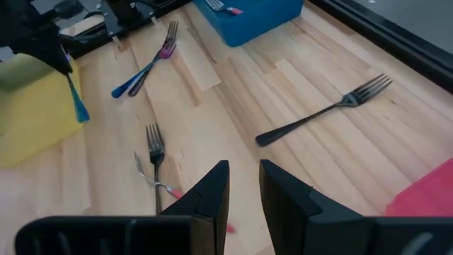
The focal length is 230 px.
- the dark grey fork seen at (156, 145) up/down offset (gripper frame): 0.10 metres down.
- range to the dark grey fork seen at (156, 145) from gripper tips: 0.29 metres.
